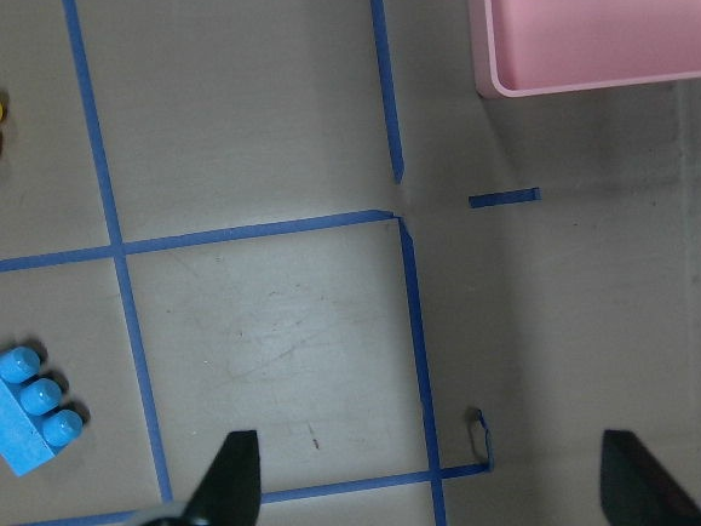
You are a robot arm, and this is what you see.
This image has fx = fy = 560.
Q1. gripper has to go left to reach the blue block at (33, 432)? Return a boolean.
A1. True

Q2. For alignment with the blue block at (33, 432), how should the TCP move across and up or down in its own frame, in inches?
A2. Left: 12 inches and down: 5 inches.

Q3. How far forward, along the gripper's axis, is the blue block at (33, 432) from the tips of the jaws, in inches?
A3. 11 inches.

